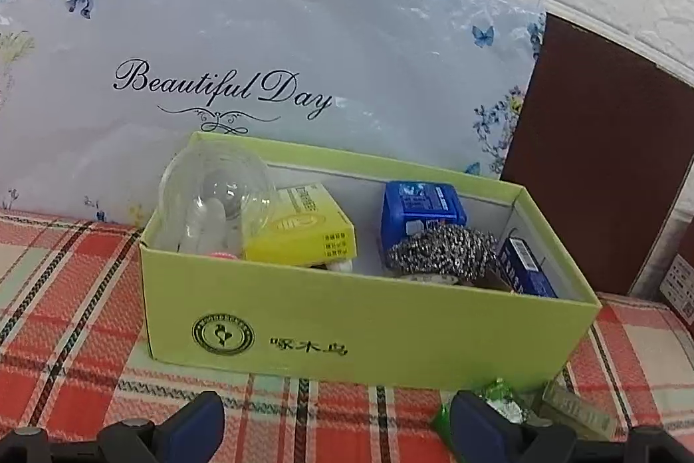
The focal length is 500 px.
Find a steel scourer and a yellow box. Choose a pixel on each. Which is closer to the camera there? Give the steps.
Steel scourer: at (441, 251), depth ≈ 32.5 cm
Yellow box: at (301, 231), depth ≈ 29.0 cm
Comparison: 29.0 < 32.5
Closer to the camera: yellow box
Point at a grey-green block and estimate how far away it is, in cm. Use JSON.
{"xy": [577, 411], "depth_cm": 30.1}
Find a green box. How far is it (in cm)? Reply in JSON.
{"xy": [364, 324], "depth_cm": 27.7}
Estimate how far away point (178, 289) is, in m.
0.255
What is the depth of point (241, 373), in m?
0.299
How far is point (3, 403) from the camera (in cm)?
23.6
